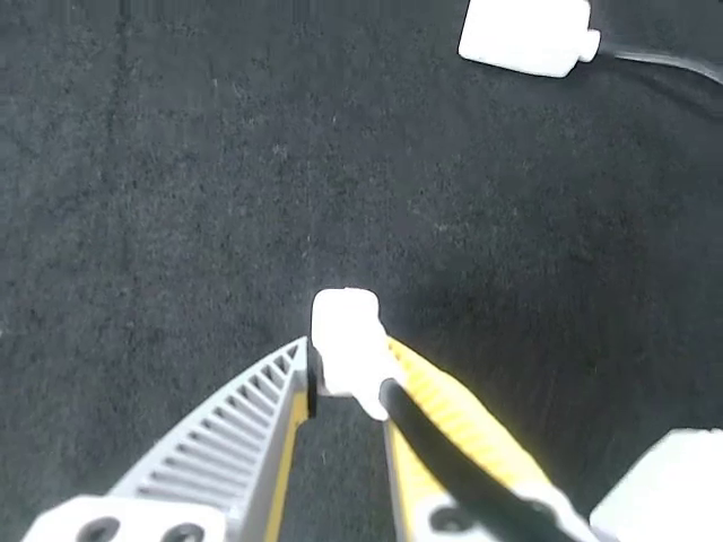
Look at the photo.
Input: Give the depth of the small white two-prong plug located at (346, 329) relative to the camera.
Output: Roughly 12.2 cm from the viewpoint.
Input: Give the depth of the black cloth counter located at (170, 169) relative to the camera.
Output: Roughly 20.4 cm from the viewpoint.
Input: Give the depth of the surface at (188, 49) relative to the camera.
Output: Roughly 21.8 cm from the viewpoint.
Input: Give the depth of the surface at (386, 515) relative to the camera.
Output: Roughly 17.9 cm from the viewpoint.
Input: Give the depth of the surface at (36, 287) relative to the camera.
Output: Roughly 19.1 cm from the viewpoint.
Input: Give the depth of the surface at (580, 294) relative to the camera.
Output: Roughly 20.1 cm from the viewpoint.
